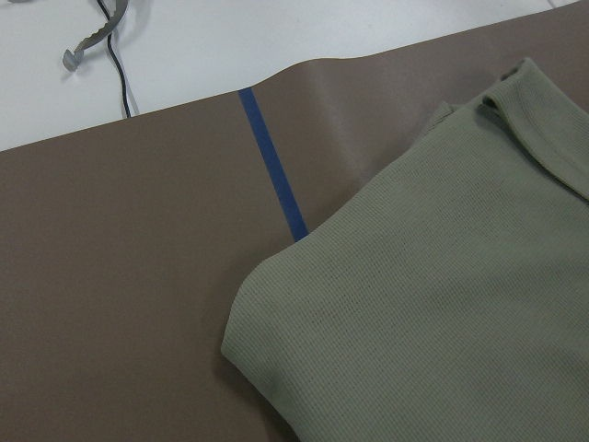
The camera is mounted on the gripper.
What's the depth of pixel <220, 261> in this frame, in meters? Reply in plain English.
Pixel <220, 261> lies at roughly 0.266 m from the camera.
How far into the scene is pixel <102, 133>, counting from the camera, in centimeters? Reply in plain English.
The distance from the camera to pixel <102, 133> is 30.1 cm.
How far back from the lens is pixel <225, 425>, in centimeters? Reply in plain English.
Looking through the camera, pixel <225, 425> is about 23.0 cm away.
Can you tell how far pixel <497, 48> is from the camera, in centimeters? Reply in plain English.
Along the camera's viewing axis, pixel <497, 48> is 34.5 cm out.
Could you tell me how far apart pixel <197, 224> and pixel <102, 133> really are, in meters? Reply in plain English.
The distance separating pixel <197, 224> and pixel <102, 133> is roughly 0.100 m.
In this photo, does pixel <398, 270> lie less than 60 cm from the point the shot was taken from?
yes
